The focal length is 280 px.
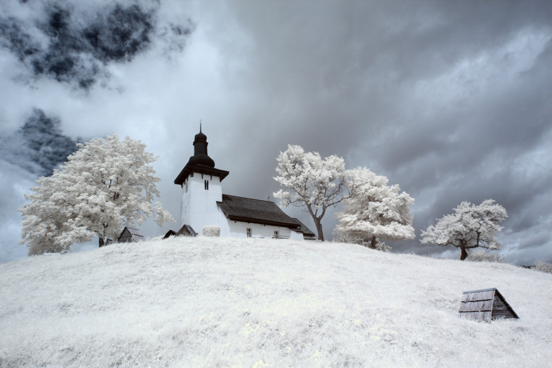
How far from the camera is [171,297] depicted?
12570 millimetres

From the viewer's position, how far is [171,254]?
19.8 m

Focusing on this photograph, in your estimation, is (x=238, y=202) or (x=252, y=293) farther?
(x=238, y=202)

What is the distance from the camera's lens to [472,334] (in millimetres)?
9734

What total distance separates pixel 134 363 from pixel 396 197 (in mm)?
35236

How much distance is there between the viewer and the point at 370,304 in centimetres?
1220

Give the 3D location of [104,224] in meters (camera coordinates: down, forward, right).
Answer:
(3.76, 25.75, -16.04)

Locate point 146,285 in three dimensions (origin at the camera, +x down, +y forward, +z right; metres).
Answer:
(5.25, 14.28, -6.70)

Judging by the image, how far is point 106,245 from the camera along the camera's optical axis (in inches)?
882

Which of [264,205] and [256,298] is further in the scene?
[264,205]

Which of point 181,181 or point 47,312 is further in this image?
point 181,181

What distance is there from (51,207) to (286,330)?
23636 mm

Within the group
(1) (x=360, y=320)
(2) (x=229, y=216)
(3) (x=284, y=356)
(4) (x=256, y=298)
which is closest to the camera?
(3) (x=284, y=356)

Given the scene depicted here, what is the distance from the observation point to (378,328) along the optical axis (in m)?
9.67

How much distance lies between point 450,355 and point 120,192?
27709 millimetres

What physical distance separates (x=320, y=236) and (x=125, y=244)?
2124 cm

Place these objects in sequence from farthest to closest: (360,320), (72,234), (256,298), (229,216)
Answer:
(229,216), (72,234), (256,298), (360,320)

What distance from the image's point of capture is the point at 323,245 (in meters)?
28.9

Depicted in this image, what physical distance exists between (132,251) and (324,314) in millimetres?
15984

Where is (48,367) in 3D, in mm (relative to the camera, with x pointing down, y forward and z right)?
(4110, 6172, -5091)

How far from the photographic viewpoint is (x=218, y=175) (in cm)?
3500

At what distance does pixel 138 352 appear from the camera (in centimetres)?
716

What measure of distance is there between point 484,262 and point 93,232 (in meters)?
39.8
